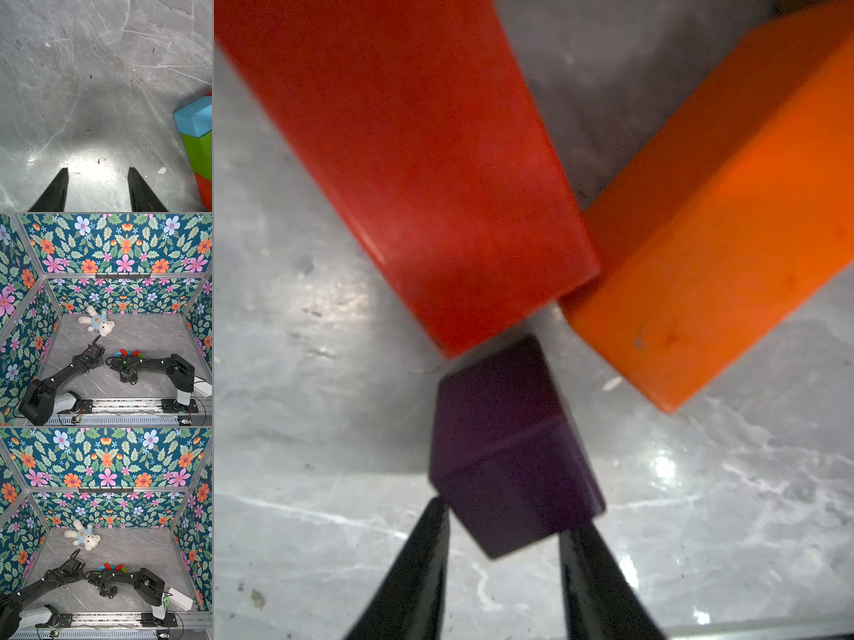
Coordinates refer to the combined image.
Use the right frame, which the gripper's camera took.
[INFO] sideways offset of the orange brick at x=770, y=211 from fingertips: right by 4.4cm
